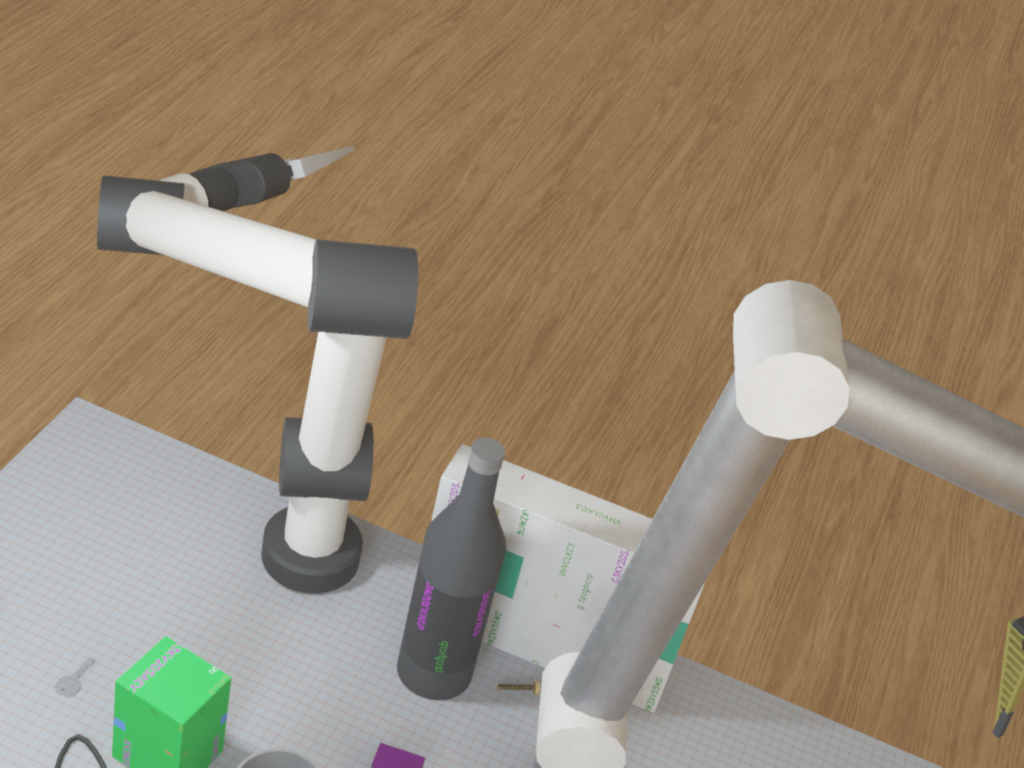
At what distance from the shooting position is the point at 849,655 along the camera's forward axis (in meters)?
2.644

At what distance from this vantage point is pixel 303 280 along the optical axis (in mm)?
1390

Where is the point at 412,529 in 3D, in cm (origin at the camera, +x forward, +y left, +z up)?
(267.5, 16.6, -24.2)

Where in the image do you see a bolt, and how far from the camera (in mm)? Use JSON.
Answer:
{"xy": [521, 687], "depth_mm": 1587}

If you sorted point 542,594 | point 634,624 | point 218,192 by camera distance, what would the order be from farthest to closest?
point 218,192
point 542,594
point 634,624

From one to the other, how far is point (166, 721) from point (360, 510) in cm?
131.9

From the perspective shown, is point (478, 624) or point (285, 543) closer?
point (478, 624)

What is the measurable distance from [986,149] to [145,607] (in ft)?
10.015

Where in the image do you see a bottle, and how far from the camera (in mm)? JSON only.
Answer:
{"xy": [455, 583], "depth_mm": 1461}

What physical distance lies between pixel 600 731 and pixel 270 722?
1.177 feet

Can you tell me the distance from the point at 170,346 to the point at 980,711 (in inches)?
60.37

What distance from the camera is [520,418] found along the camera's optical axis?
2.942m

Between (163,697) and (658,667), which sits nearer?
(163,697)

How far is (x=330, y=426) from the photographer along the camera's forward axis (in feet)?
4.880

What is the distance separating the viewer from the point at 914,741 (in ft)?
8.298

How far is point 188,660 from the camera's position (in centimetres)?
141.2

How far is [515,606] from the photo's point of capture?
1588mm

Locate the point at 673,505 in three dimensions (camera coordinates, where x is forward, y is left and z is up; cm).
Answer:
(119.0, -12.0, -9.0)

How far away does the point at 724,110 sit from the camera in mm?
3974
